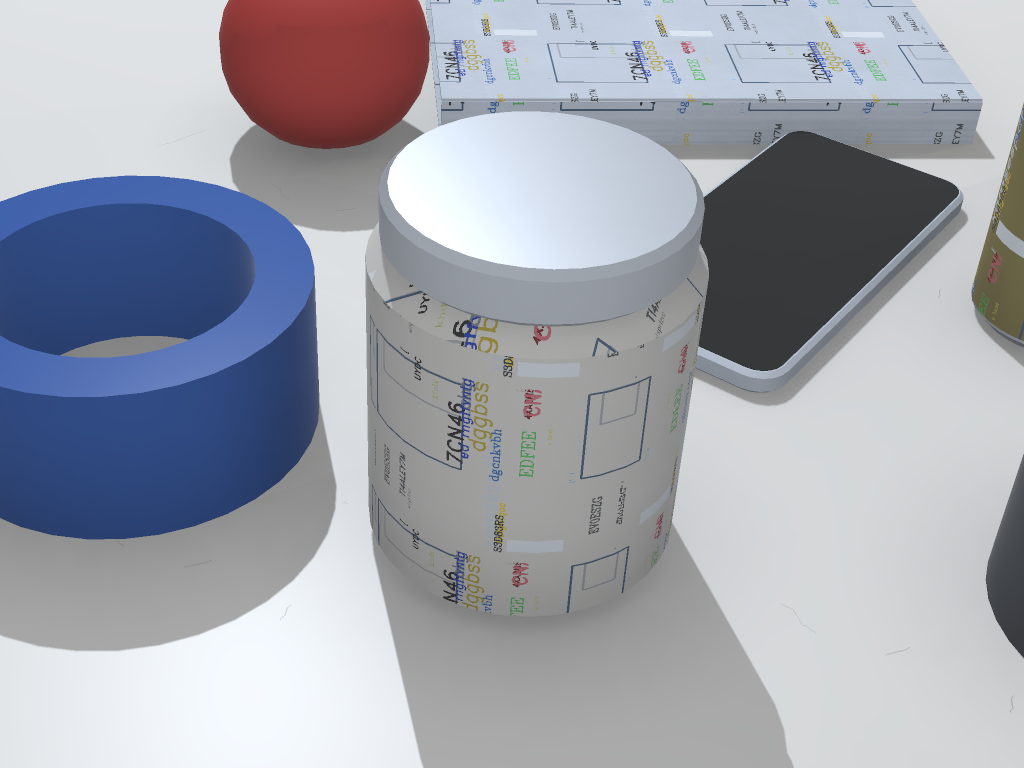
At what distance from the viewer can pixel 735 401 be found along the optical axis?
1.515ft

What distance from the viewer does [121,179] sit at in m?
0.455

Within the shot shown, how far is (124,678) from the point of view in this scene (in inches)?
14.35

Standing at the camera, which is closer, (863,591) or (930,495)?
(863,591)

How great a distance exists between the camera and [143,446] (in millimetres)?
385

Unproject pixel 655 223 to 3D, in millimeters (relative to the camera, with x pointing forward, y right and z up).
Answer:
(338, 32, 36)

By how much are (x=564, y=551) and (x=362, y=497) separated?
76 mm

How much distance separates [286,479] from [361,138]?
175 millimetres

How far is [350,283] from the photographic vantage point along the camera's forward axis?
50.2cm

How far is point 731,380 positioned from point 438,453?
141 millimetres

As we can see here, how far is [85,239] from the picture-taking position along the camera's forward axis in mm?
448

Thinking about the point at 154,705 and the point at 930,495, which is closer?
the point at 154,705

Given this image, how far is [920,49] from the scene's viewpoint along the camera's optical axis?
623 mm

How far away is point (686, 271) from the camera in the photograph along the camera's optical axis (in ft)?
1.125

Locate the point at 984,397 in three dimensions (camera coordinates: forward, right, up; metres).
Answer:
(0.469, 0.146, -0.004)

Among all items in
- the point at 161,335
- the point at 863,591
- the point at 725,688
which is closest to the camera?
the point at 725,688

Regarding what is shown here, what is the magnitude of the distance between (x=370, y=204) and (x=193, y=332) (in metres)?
0.099

